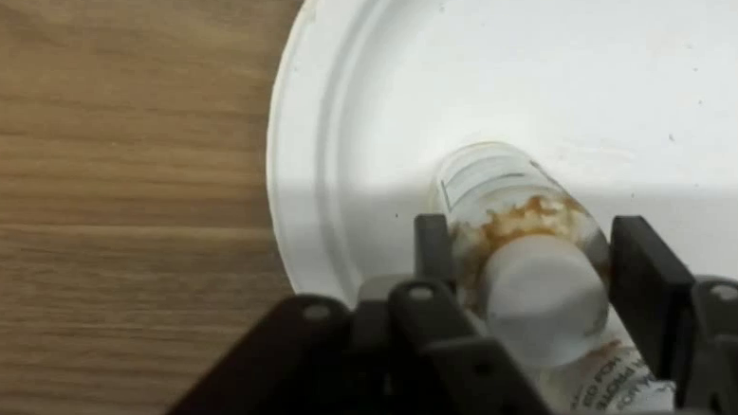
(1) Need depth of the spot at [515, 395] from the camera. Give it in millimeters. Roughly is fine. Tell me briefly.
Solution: 92 mm.
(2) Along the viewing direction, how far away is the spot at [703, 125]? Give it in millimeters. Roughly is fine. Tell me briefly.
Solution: 230 mm.
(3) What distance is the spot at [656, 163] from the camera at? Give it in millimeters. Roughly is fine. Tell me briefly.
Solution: I'd estimate 234 mm.
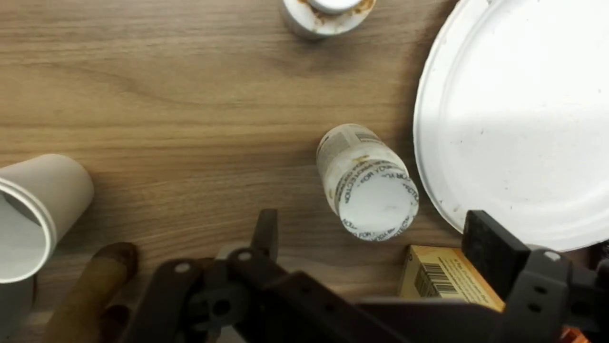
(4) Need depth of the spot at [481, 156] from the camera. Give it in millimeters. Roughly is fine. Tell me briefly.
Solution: 250 mm.
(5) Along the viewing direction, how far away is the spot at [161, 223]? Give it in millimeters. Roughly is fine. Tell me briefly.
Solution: 255 mm.
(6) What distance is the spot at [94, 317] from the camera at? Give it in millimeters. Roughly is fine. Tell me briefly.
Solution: I'd estimate 206 mm.
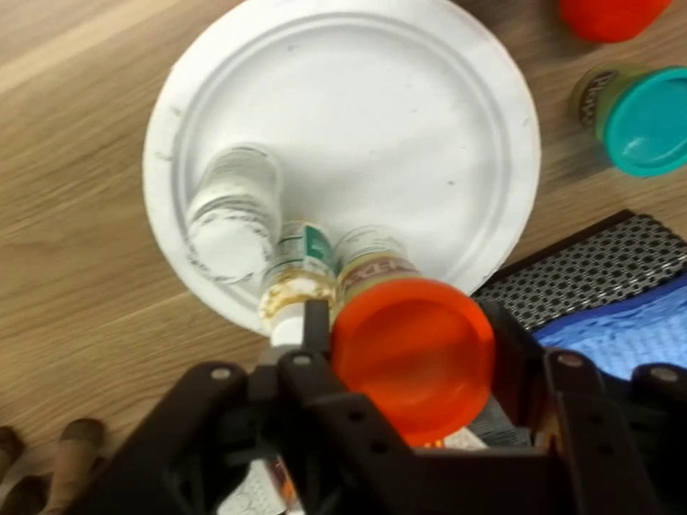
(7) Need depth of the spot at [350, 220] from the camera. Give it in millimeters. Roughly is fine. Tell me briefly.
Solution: 327 mm.
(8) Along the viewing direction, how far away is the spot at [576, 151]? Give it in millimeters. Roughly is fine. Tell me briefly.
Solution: 317 mm.
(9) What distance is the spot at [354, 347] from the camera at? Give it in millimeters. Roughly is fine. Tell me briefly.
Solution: I'd estimate 150 mm.
